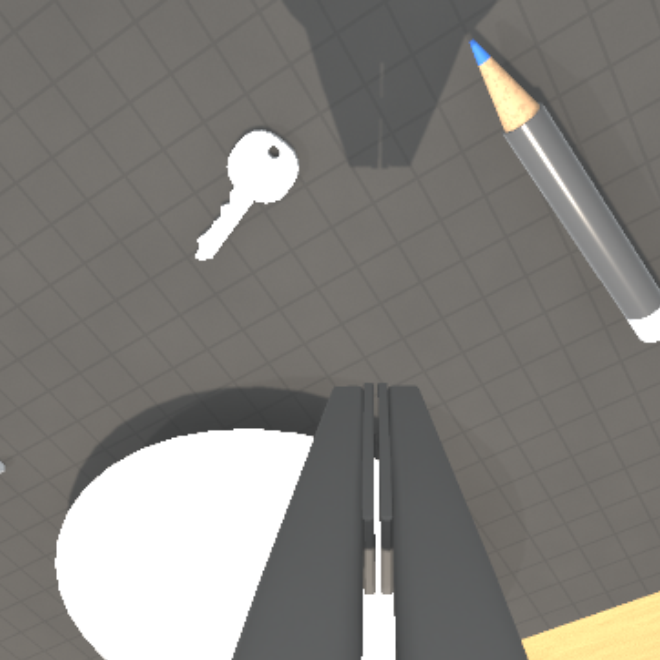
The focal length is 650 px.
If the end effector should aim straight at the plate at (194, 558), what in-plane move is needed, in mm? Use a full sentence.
To line the gripper up with the plate, it should move 78 millimeters to the left and 136 millimeters down.
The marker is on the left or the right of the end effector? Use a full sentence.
To grasp the marker, the jaws have to slide right.
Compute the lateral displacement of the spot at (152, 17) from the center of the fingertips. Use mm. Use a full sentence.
I need to move sideways to line up with the spot at (152, 17), and the move is 63 millimeters to the left.
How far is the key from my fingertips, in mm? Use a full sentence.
From the end effector fingertips to the key it is 102 millimeters.
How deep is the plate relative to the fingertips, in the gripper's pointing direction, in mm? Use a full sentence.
The axial distance from the jaws to the plate is 94 millimeters.
